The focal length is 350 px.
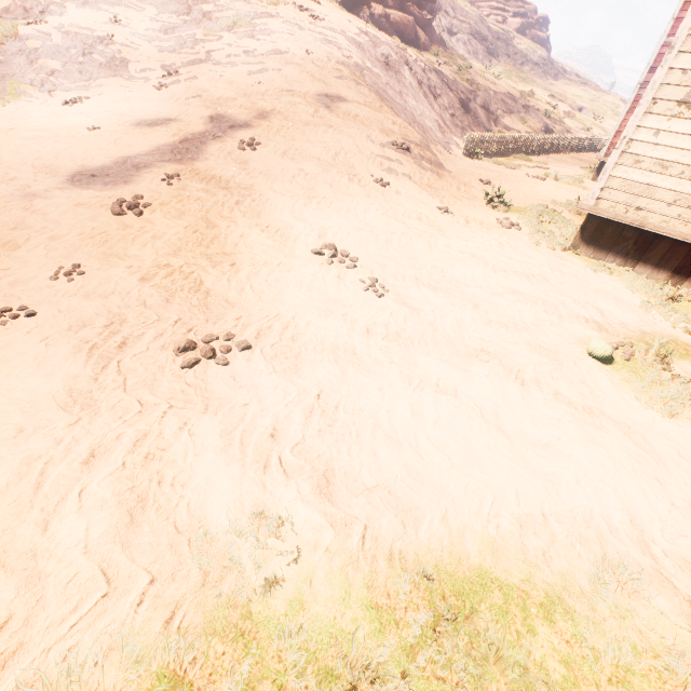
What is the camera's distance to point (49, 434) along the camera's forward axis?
2.78 metres

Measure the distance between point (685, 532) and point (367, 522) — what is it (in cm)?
271

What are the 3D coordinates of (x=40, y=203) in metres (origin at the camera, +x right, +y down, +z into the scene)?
(-5.45, -2.54, 6.18)

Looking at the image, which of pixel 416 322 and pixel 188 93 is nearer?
pixel 416 322

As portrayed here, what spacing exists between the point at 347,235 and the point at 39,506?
19.2 ft

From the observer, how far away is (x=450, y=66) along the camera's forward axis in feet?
87.9

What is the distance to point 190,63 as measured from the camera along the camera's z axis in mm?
12898

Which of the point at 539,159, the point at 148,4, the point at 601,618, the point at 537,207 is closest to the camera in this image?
the point at 601,618

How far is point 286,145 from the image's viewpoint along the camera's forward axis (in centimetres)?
945

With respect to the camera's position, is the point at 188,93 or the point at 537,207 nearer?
the point at 537,207

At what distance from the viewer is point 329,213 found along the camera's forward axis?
7375mm

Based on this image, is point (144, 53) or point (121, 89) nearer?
point (121, 89)

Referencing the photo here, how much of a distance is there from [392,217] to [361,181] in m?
1.75

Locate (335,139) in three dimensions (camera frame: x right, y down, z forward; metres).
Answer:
(-0.30, -6.05, 10.16)

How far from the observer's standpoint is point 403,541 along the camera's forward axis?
8.29 feet

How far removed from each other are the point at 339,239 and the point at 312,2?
59.8 ft

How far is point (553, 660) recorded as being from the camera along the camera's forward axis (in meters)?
2.11

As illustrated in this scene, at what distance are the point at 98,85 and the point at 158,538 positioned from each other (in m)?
16.0

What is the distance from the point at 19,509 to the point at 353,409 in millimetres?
2579

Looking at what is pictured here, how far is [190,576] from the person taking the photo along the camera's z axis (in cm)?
217

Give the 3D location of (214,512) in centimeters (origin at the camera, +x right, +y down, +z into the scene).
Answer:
(-94, 119, 247)

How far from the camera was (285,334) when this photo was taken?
418 cm

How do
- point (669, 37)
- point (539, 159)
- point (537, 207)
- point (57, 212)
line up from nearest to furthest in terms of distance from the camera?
1. point (57, 212)
2. point (537, 207)
3. point (669, 37)
4. point (539, 159)
